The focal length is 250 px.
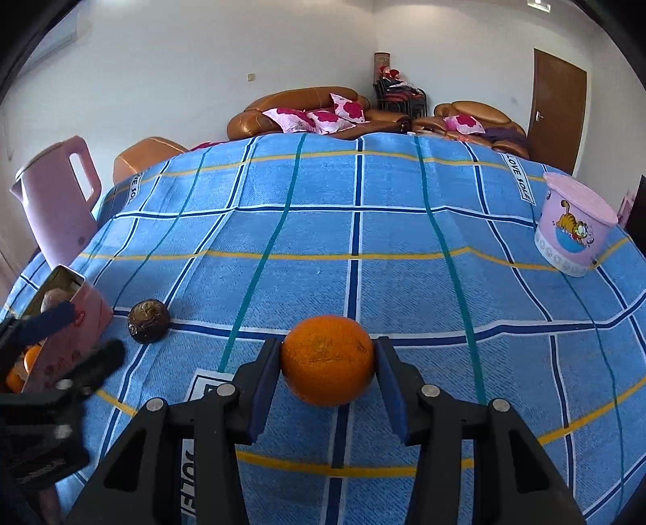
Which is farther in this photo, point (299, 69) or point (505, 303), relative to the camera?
point (299, 69)

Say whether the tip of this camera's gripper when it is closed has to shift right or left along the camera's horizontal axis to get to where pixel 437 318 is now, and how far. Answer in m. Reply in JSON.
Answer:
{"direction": "right", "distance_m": 0.073}

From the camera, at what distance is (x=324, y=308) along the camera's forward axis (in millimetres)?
169

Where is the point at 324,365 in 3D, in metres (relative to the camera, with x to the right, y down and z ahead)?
(-0.001, 0.036, 0.099)

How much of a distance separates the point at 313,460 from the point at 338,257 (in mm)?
153

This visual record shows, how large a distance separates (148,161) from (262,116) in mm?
1444

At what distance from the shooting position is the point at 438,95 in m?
2.711

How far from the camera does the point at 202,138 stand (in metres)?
1.891

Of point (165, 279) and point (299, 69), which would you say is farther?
point (299, 69)

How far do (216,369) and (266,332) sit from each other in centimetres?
4.2

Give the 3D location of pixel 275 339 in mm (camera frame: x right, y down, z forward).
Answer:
(-24, 29, 113)

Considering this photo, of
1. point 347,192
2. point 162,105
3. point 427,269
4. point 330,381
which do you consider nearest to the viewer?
point 330,381

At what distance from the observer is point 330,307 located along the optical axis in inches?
6.65

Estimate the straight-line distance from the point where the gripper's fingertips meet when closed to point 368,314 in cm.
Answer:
4.3

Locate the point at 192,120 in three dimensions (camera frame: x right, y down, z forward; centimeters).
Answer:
(-123.8, -146.3, 171.6)

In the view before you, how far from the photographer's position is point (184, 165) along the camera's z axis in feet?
1.026

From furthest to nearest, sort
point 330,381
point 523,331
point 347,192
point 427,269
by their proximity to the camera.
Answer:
point 347,192 → point 427,269 → point 523,331 → point 330,381

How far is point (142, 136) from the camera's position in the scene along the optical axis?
4.686ft

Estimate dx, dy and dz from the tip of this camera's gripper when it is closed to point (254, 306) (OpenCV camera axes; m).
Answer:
(-0.052, -0.016, 0.045)

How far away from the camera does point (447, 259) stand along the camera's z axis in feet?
0.612

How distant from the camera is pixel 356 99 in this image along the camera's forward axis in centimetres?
265.5

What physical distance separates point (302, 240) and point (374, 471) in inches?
7.54

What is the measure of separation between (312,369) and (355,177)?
0.764 ft

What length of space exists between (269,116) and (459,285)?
235.7cm

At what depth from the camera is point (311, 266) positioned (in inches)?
7.89

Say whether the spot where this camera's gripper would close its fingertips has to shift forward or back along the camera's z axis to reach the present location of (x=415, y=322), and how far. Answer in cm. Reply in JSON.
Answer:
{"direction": "forward", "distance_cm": 2.2}
